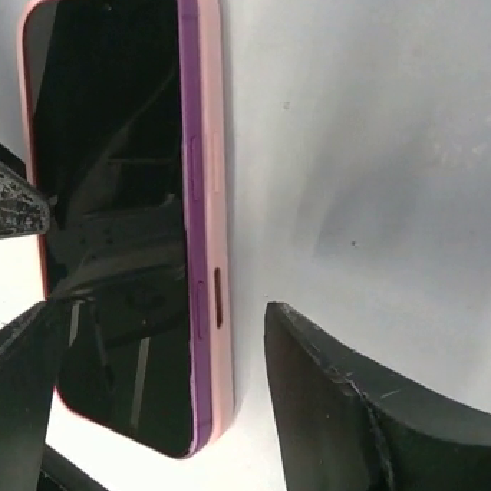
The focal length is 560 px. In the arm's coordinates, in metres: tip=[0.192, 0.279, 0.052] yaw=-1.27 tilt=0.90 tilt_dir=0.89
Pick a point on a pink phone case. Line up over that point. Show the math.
Pink phone case: pixel (208, 284)
Going straight down, the gripper lands at: (205, 294)
Offset right in the image ≈ 0.001 m
Offset up in the image ≈ 0.003 m
Image right, in the arm's axes = (cos(yaw), sin(yaw)) = (cos(-1.27), sin(-1.27)) = (0.296, -0.955)
Image up, in the arm's axes = (-sin(yaw), cos(yaw)) = (0.955, 0.296)
Move = offset right · image right + offset up · image up = 0.001 · (0.296, -0.955) + 0.003 · (0.955, 0.296) = (0.003, 0.000) m
Goal = tip + move = (0.192, 0.279) + (0.003, 0.000) = (0.195, 0.279) m
Length of the move = √(0.003² + 0.000²) = 0.003 m
Lined up before the move (within 0.02 m)? 0.003 < 0.02, so yes
